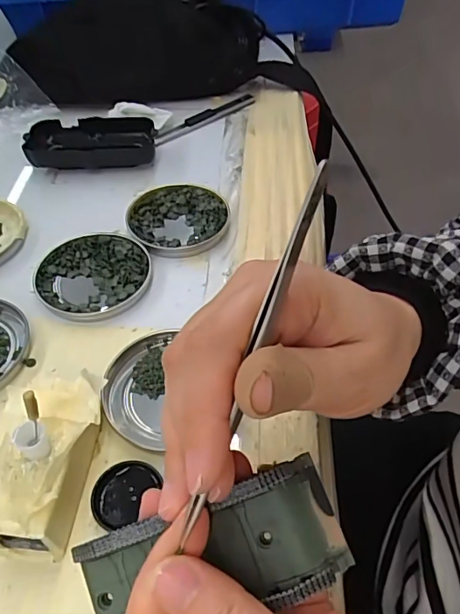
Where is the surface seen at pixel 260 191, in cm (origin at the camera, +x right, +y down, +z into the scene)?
(2.5, -9.4, 40.4)

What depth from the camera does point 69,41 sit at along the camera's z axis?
503 mm

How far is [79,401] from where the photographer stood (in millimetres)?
247

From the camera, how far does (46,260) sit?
354 mm

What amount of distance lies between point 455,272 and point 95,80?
1.517 ft

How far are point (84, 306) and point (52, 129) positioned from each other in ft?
0.657

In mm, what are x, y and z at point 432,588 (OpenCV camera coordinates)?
(120, 167, 285)

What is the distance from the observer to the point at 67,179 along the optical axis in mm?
432

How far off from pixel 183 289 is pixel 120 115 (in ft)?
0.708

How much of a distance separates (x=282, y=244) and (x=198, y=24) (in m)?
0.260

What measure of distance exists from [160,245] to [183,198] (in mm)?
51

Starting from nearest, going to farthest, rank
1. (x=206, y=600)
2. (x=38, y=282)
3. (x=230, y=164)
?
(x=206, y=600)
(x=38, y=282)
(x=230, y=164)

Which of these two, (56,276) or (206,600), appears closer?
(206,600)

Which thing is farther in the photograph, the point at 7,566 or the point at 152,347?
the point at 152,347

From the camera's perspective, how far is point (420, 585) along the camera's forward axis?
0.980 feet

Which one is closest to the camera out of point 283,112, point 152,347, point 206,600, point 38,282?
point 206,600

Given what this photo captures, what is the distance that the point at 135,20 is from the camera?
471 mm

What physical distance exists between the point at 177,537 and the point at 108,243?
0.247 m

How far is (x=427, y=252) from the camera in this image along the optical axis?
22.6 cm

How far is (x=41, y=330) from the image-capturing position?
318mm

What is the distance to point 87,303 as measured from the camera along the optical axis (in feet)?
1.099

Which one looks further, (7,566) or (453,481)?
(453,481)

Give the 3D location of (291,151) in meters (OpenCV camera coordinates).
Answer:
(0.057, -0.144, 0.457)
